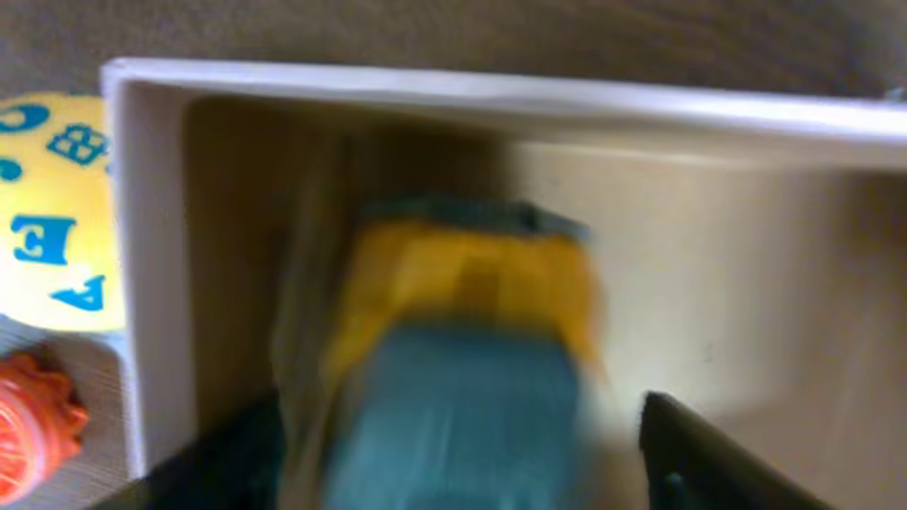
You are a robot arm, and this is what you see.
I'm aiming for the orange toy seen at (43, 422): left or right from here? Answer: Left.
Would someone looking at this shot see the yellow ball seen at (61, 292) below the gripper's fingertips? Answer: No.
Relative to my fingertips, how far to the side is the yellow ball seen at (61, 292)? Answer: Left: 9.5 cm.
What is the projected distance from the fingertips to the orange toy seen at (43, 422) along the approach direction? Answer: Approx. 5.5 cm.
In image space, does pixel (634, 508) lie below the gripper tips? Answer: Yes.
